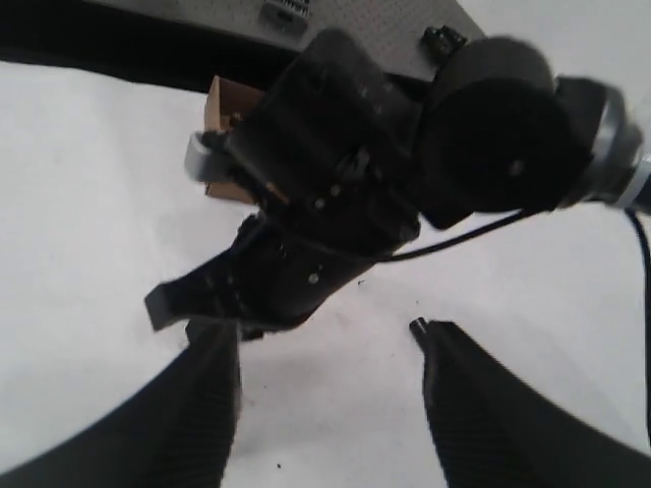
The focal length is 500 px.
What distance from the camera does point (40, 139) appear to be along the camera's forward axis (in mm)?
485

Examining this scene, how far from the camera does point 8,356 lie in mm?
351

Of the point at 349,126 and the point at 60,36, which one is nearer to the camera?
the point at 349,126

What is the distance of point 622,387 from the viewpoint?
0.608 m

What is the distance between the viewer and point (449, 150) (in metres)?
0.216

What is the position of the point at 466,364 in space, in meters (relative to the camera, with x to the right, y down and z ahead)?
(0.026, 0.026, 0.094)

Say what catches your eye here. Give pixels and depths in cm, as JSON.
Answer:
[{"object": "box", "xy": [229, 102], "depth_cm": 62.3}]

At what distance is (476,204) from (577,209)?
74.4cm

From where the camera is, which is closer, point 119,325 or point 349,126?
point 349,126

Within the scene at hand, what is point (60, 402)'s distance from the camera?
1.136ft

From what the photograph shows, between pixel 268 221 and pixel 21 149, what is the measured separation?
32.9cm

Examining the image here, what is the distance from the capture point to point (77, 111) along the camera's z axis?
0.529 meters

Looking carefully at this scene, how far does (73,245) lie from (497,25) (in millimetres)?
1002

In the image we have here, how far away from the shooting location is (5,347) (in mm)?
354

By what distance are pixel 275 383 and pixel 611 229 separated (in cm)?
72.0

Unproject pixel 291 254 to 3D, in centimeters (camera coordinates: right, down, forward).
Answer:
(-1.9, 1.7, 26.8)

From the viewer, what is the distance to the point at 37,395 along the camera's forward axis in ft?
1.124

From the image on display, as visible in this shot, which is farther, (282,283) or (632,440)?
(632,440)
